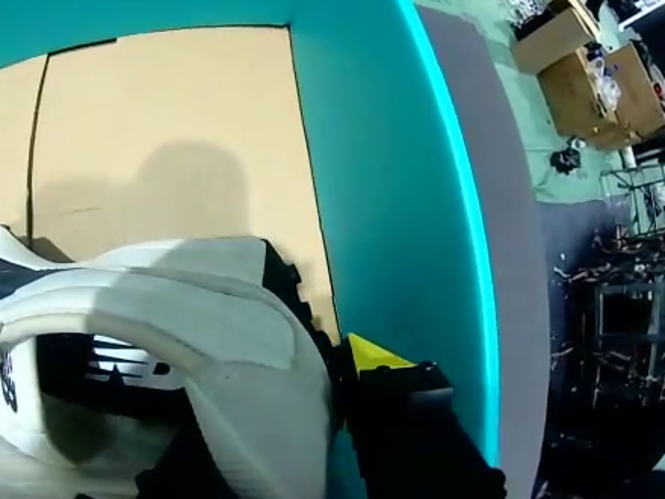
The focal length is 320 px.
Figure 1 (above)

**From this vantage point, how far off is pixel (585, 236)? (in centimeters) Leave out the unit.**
167.4

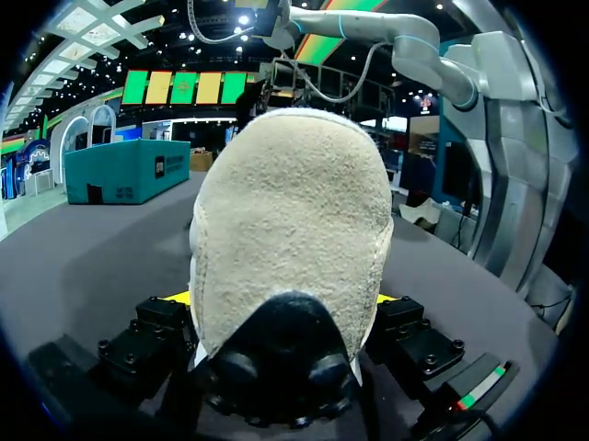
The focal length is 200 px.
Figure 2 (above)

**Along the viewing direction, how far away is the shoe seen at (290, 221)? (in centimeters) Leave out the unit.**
5.2

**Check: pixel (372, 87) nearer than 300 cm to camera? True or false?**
True.

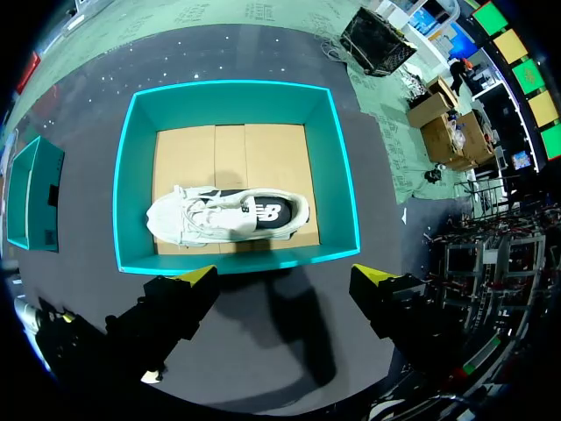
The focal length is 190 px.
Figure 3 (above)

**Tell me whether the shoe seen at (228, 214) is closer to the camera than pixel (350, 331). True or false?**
True.

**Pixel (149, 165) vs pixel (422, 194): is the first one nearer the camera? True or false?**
True.

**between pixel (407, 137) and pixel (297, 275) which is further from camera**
pixel (407, 137)

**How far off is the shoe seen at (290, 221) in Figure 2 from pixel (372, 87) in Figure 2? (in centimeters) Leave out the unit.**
296.2

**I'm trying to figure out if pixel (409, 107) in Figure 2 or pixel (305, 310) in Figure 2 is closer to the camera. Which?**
pixel (305, 310) in Figure 2

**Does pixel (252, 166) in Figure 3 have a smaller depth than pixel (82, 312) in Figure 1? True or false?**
False.

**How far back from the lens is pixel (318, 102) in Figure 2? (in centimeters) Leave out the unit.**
218.2

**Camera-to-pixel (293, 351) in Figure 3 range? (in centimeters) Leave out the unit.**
34.1

